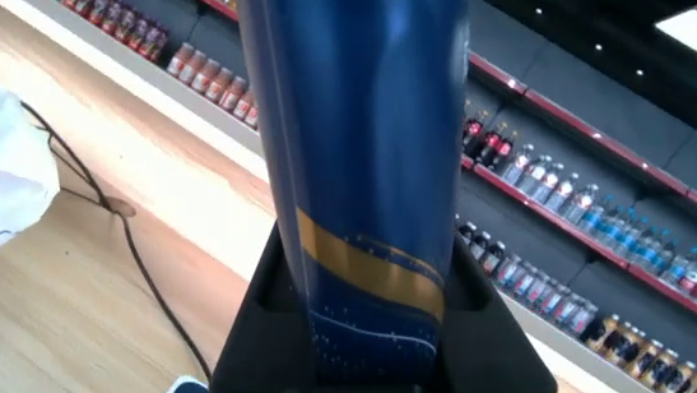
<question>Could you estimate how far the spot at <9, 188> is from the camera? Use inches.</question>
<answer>11.4</answer>
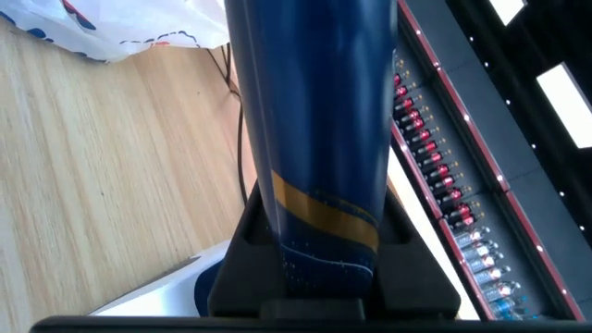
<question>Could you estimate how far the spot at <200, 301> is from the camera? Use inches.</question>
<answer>4.8</answer>
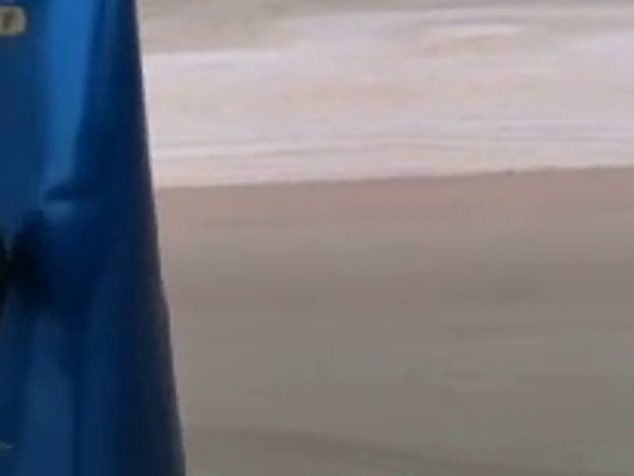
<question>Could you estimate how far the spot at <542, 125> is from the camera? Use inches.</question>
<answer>18.1</answer>
